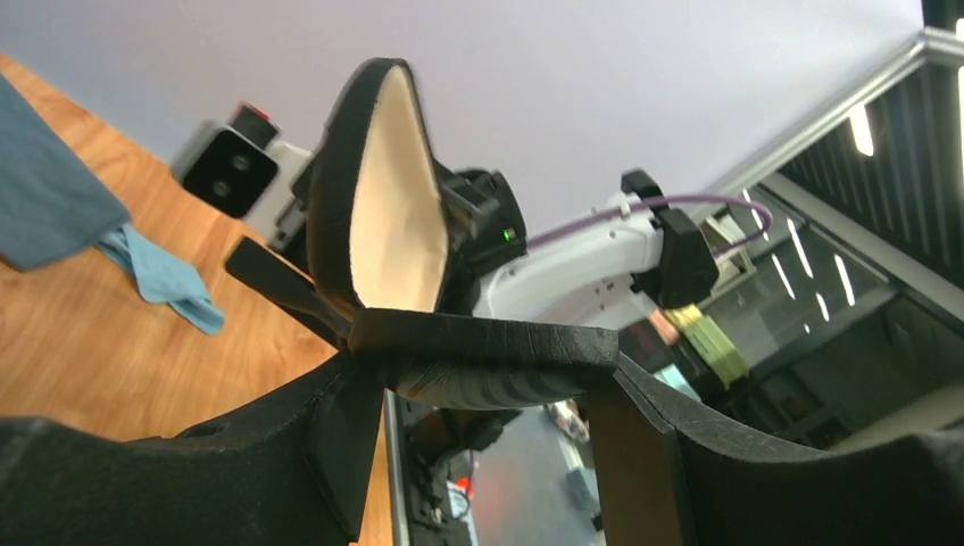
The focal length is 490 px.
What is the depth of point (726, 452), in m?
0.061
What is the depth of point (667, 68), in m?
0.712
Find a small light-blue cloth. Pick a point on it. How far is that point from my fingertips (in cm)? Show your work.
Where the fingertips would meet: pixel (488, 339), depth ≈ 14.9 cm
Small light-blue cloth: pixel (168, 281), depth ≈ 44.7 cm
Ahead = object depth − fingertip depth = 44.7 − 14.9 = 29.8 cm
Right of the fingertips ≈ -29.5 cm
Down from the fingertips ≈ -1.5 cm
Distance = √(ahead² + right² + down²) = √(29.8² + (-29.5)² + (-1.5)²) = 42.0 cm
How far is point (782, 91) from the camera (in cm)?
77.7
